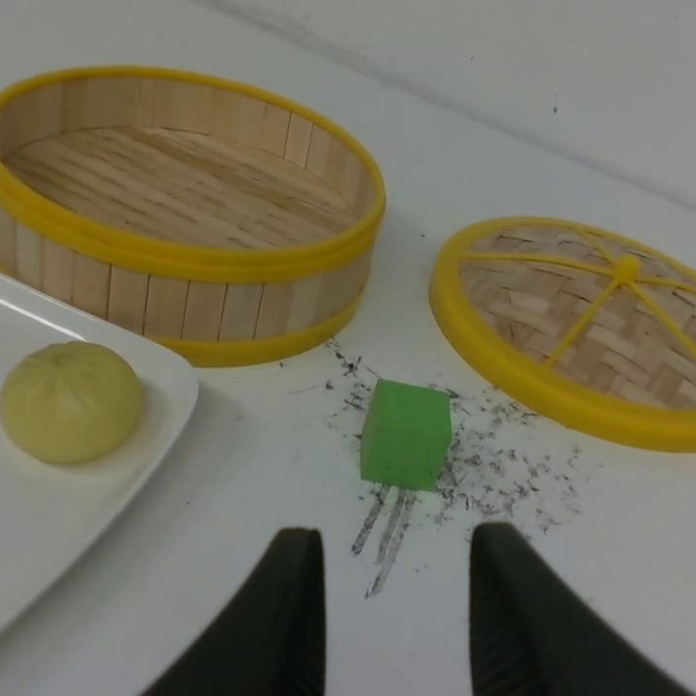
width of the green cube at column 407, row 432 - 1.6 in
distance from camera to the steamer basket at column 178, row 208 - 20.0 in
the green cube at column 407, row 432 camera range - 15.2 in
the flat woven lid at column 605, row 329 z distance from camera - 19.6 in
